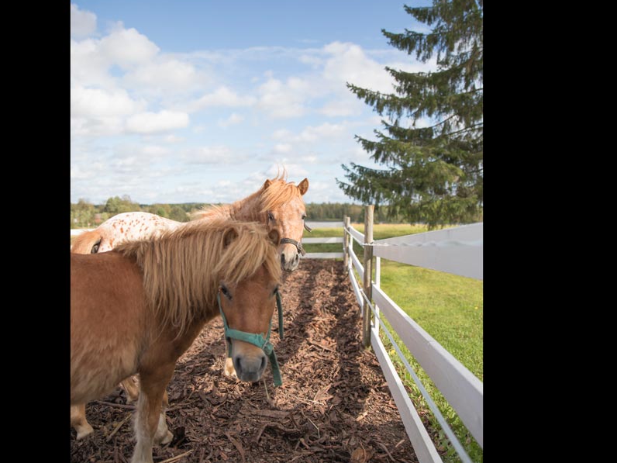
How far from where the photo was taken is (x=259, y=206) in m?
4.57

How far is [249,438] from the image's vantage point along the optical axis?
267cm

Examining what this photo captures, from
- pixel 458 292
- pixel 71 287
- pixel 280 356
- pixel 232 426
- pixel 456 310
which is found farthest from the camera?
pixel 458 292

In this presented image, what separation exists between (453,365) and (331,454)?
4.94 ft

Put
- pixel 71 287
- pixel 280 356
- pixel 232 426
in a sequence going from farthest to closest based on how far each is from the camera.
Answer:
pixel 280 356 → pixel 232 426 → pixel 71 287

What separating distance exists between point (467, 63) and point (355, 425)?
12.1 meters

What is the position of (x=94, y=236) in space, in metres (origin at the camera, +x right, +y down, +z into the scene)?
(-2.31, 0.05, 3.76)

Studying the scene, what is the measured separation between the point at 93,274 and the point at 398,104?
1212cm

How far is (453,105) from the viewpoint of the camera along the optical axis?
11.8 meters

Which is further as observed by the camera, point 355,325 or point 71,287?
point 355,325

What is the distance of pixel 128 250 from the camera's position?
2.23 metres

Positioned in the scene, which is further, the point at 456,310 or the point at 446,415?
the point at 456,310

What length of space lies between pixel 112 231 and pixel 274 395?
257 cm

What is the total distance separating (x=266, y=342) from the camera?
2097 mm

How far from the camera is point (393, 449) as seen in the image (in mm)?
2563

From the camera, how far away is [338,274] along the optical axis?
33.8 feet

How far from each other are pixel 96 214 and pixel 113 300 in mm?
3810

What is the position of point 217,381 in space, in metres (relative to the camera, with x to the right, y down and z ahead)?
(-0.93, 1.54, 3.62)

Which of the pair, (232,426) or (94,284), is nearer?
(94,284)

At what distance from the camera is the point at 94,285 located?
1879 millimetres

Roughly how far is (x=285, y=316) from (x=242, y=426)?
348 cm

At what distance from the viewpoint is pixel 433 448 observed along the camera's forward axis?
191cm

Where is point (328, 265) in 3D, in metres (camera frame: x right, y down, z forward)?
(0.62, 1.10, 11.74)
